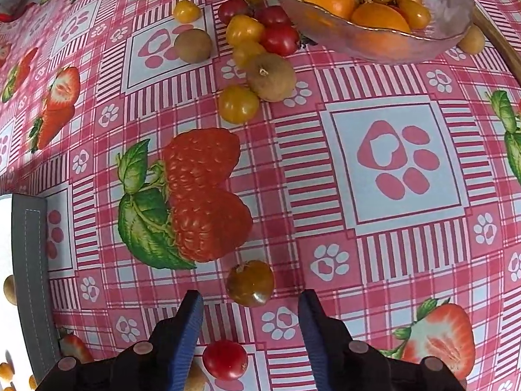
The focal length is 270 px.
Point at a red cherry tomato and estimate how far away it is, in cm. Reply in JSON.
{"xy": [225, 360], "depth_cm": 11.9}
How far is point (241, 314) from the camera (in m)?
0.134
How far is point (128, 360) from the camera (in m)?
0.069
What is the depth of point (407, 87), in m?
0.118
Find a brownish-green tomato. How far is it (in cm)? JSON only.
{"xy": [251, 283], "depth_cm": 11.6}
